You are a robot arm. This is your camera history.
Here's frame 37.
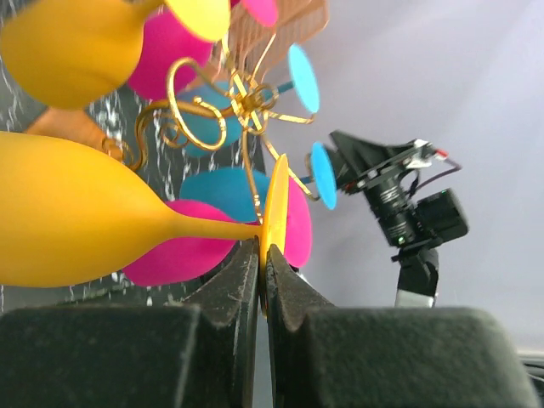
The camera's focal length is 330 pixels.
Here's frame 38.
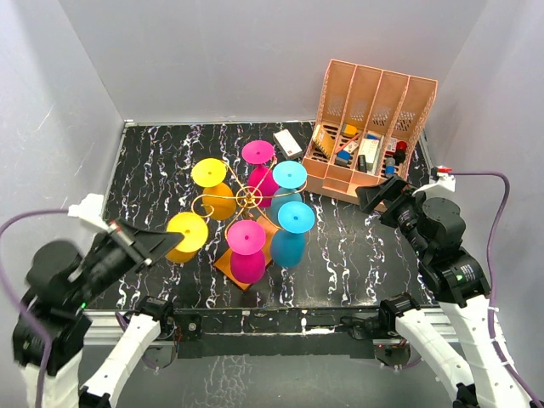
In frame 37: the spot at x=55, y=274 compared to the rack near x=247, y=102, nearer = spot at x=55, y=274
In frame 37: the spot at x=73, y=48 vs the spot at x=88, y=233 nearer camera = spot at x=88, y=233
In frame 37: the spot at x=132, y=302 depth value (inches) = 20
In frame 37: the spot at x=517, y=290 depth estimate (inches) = 28
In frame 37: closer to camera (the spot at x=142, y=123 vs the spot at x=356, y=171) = spot at x=142, y=123
